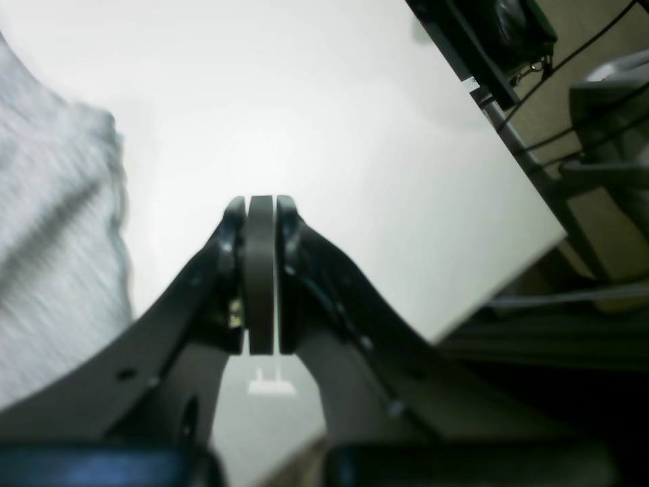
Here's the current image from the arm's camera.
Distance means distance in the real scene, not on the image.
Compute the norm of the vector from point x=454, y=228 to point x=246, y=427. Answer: My estimate is 6.4 in.
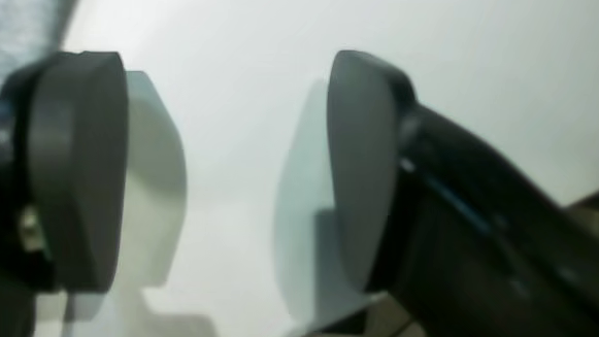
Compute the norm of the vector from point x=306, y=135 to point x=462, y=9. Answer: My estimate is 1.9 in.
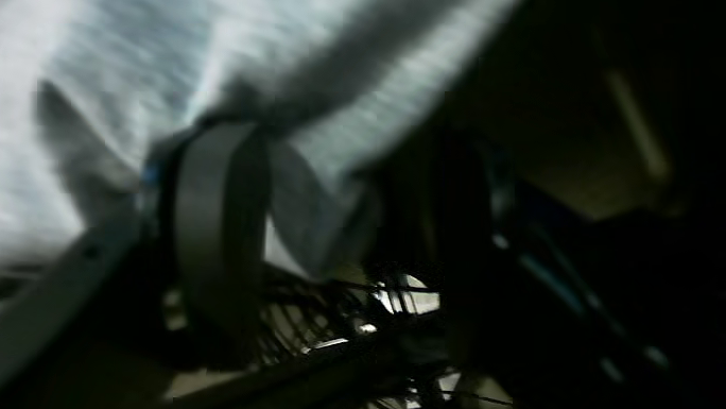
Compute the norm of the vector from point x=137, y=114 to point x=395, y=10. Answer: My estimate is 2.2 in.
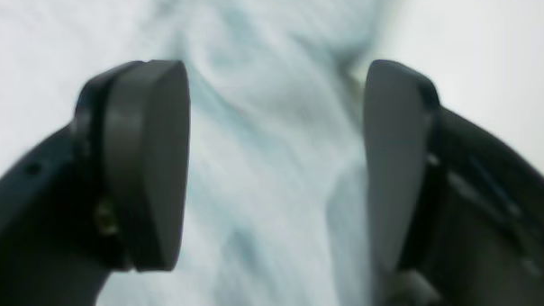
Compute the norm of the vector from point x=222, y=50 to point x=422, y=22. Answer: My estimate is 3.5 in.
